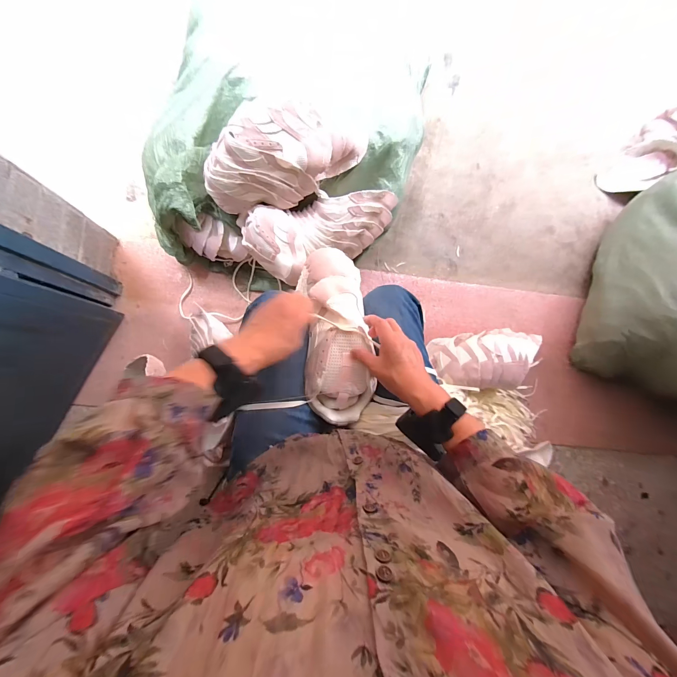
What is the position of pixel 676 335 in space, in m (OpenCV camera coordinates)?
(0.908, -0.008, 0.814)

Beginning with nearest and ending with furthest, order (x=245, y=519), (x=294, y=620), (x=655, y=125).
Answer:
1. (x=294, y=620)
2. (x=245, y=519)
3. (x=655, y=125)

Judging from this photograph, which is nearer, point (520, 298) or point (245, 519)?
point (245, 519)

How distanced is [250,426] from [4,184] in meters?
0.662

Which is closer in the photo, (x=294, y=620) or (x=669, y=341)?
(x=294, y=620)

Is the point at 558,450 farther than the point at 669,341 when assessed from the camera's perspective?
Yes

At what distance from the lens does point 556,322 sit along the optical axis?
1.049 meters

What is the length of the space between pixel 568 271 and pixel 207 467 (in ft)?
4.365

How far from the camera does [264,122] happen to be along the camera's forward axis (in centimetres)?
63.3

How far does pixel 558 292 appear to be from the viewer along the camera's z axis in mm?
1072

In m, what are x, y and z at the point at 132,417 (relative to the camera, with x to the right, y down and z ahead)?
(-0.169, 0.065, 0.249)

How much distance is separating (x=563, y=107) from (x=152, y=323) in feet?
5.970

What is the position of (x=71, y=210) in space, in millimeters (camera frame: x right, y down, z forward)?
(-645, -310, 733)

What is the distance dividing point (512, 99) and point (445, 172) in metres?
0.588

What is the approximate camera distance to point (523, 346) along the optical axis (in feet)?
2.807

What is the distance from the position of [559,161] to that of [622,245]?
0.531 m

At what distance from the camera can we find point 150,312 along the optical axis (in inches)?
35.34

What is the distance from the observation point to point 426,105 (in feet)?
3.761

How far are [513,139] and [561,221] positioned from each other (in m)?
0.409

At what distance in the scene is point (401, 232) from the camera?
1040mm

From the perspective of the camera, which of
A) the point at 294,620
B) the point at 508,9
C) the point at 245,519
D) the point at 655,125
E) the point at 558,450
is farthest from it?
the point at 508,9

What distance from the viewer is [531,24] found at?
4.825 feet

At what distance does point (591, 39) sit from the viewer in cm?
134.6
